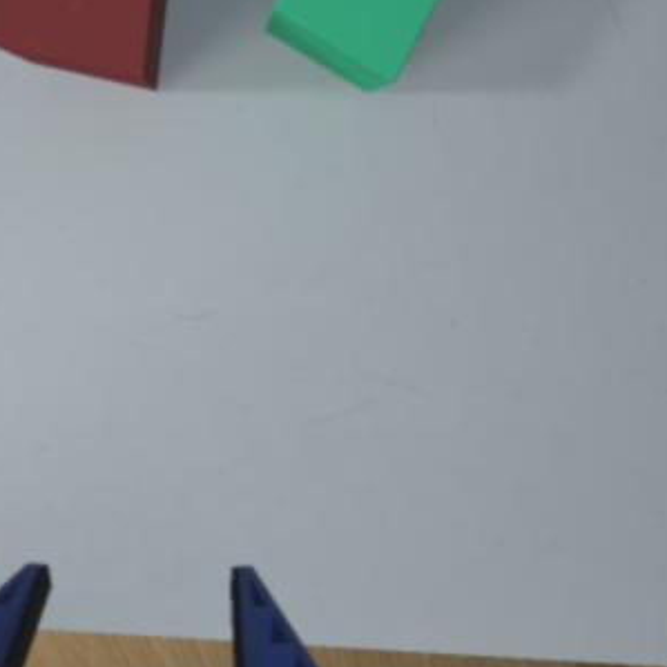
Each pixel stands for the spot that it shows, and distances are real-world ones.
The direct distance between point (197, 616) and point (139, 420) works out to 11 centimetres.
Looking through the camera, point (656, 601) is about 28 centimetres away.
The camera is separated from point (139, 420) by 20 centimetres.
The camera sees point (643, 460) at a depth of 25 centimetres.
